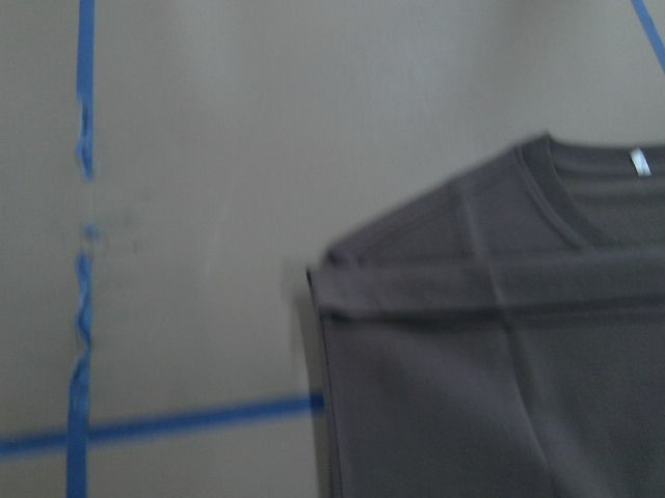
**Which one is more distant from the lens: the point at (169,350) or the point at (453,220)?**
That's the point at (453,220).

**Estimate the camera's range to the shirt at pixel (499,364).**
Estimated at 0.261m.

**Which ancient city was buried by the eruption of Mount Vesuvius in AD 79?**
Pompeii was buried by the eruption of Mount Vesuvius in AD 79.

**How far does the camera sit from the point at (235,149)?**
I'd estimate 0.293m.

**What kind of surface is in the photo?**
A plain, light greyish surface with blue lines on it

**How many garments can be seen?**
One

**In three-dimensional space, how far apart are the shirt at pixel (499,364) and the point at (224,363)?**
It comes to 0.146m.

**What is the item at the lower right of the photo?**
It is a dark grey shirt, partly folded.

